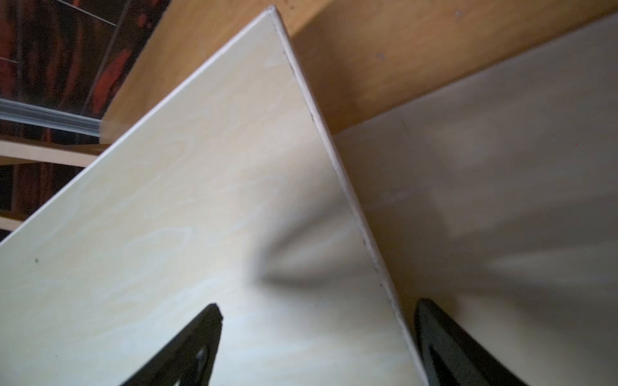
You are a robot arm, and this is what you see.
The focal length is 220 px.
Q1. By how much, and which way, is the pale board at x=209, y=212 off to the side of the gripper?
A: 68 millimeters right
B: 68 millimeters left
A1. B: 68 millimeters left

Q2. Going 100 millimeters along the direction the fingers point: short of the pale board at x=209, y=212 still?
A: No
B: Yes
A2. A: No

